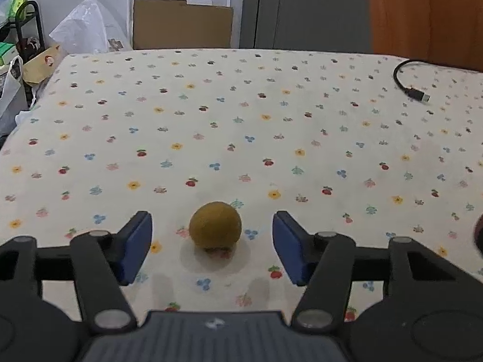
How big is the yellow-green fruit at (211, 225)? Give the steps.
Real span ~ 2.7 cm
Edge pixels: (189, 225), (241, 225)
Span in the image = 241 - 189 = 52 px
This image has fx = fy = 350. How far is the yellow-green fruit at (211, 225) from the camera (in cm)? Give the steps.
Depth = focal length * real span / span in the image = 350 * 2.7 / 52 = 18.2 cm
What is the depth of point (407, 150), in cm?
25.7
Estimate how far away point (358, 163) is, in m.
0.24
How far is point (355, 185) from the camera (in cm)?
22.4
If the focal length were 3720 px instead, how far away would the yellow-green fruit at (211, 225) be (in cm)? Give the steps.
Depth = focal length * real span / span in the image = 3720 * 2.7 / 52 = 193.2 cm
